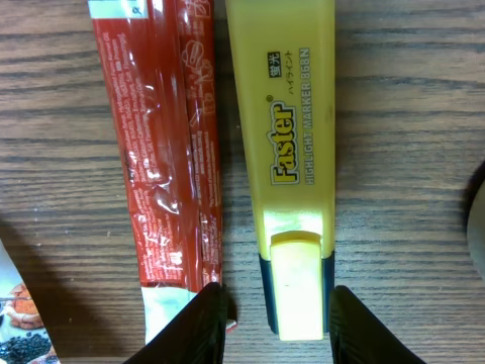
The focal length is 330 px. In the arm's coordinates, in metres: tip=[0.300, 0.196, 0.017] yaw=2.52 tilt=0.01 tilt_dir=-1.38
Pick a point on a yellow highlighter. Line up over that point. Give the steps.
Yellow highlighter: at (281, 29)
Where the gripper would land: (279, 279)
Gap right in the picture ≈ 0.000 m
Gap up in the picture ≈ 0.071 m
Picture right, in the arm's axes = (cos(yaw), sin(yaw)) = (cos(2.52), sin(2.52)) = (-0.813, 0.582)
Picture up, in the arm's axes = (-sin(yaw), cos(yaw)) = (-0.582, -0.813)
Move = gap right · picture right + gap up · picture up = 0.000 · (-0.813, 0.582) + 0.071 · (-0.582, -0.813) = (-0.041, -0.058) m
Target = tip + move = (0.300, 0.196) + (-0.041, -0.058) = (0.259, 0.138) m
Length of the move = √((-0.041)² + (-0.058)²) = 0.071 m
Lined up before the move (within 0.02 m)? 0.071 ≥ 0.02, so no
